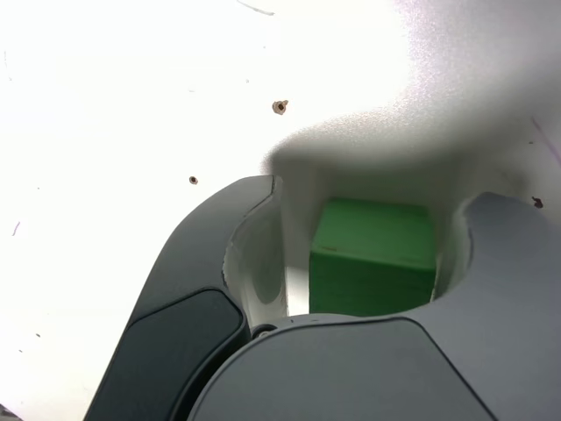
Q: Pick the farther one: the spot at (180,263) or the spot at (31,355).
A: The spot at (31,355).
Q: Does the camera see the spot at (18,24) from a shorter distance than the spot at (457,82)? Reply YES or NO.
A: NO.
Q: Camera-to-spot at (450,60) range?
A: About 4.3 inches.
